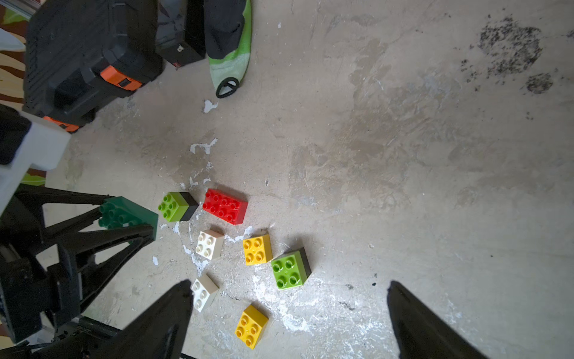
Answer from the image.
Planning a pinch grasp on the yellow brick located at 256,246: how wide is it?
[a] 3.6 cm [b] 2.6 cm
a
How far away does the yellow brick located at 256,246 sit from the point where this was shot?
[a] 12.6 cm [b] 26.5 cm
b
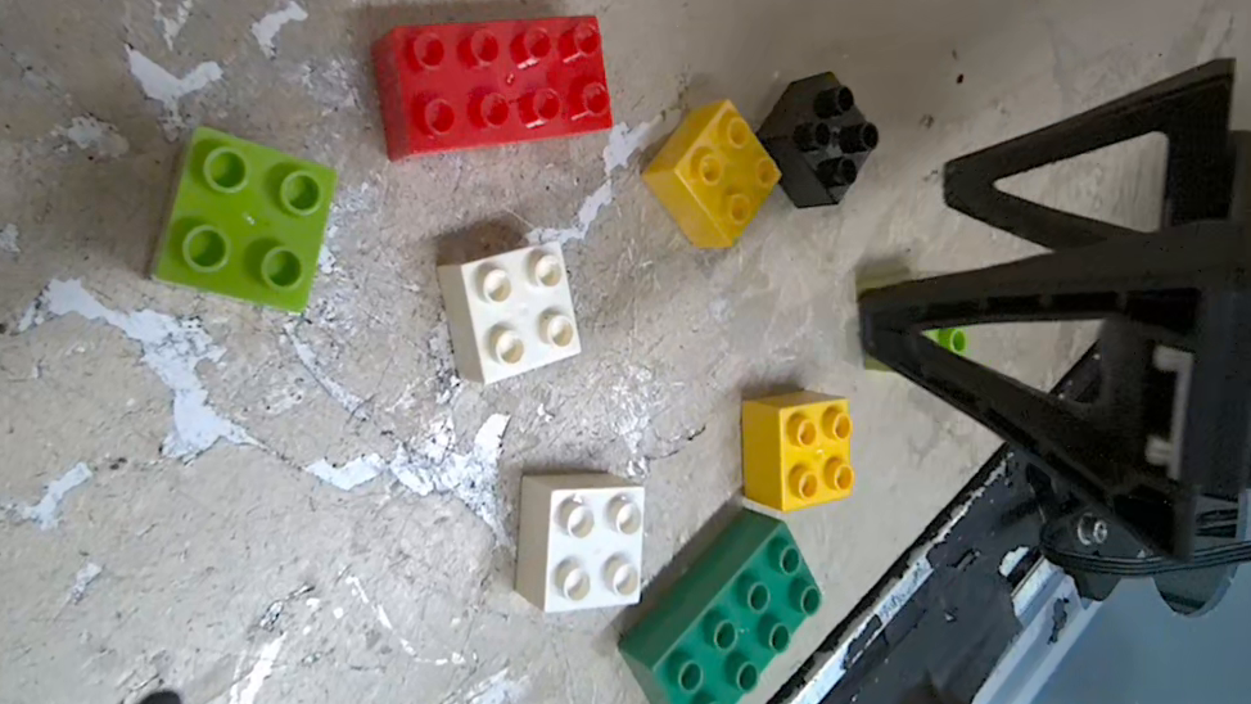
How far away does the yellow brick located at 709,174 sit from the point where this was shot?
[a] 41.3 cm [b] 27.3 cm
b
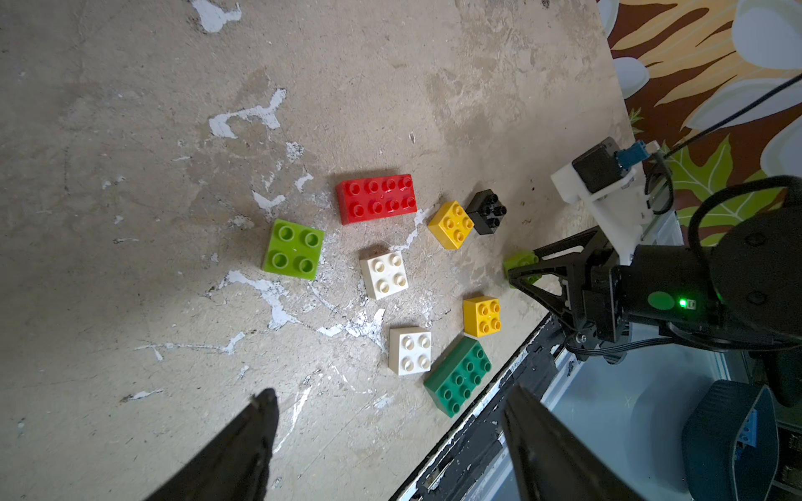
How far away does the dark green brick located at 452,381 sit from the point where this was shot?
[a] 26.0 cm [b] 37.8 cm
a
